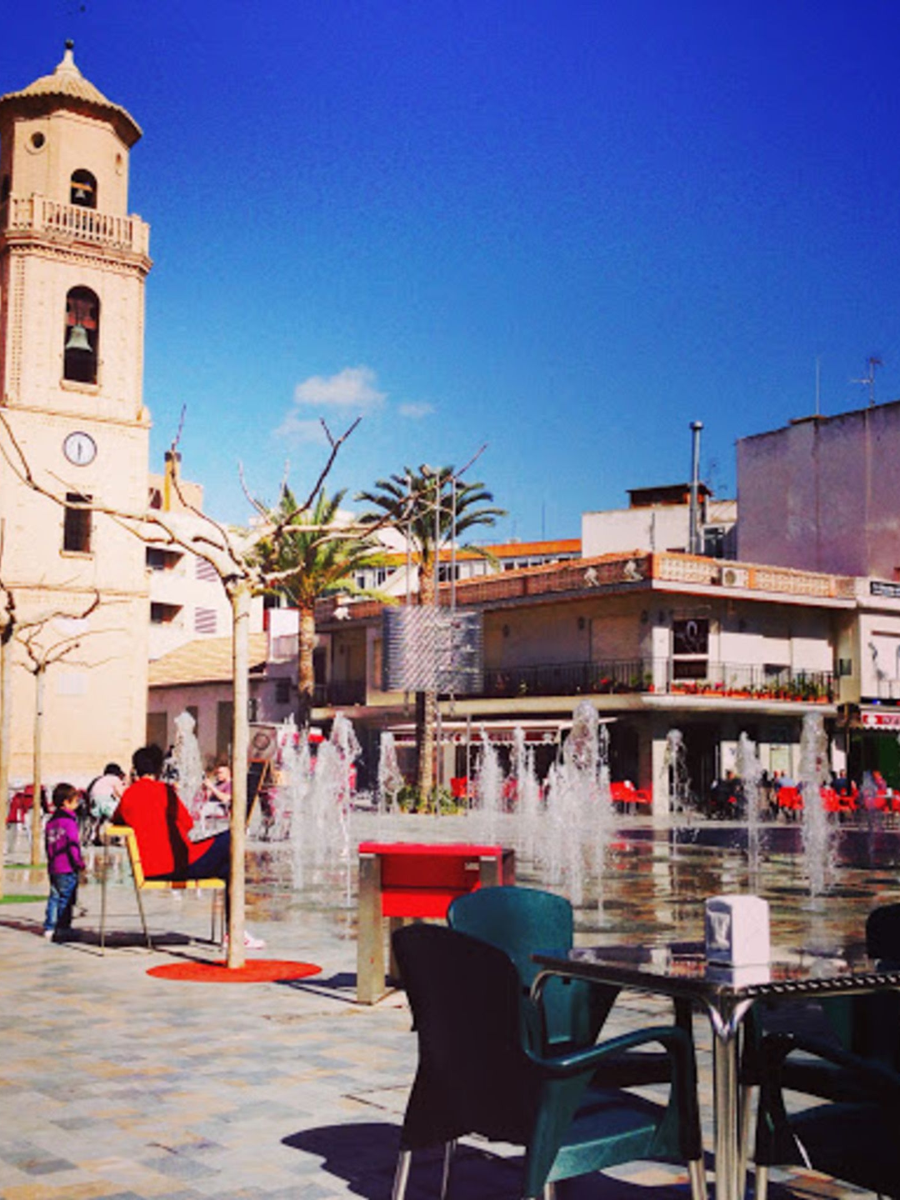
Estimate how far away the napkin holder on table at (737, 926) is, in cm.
364.3
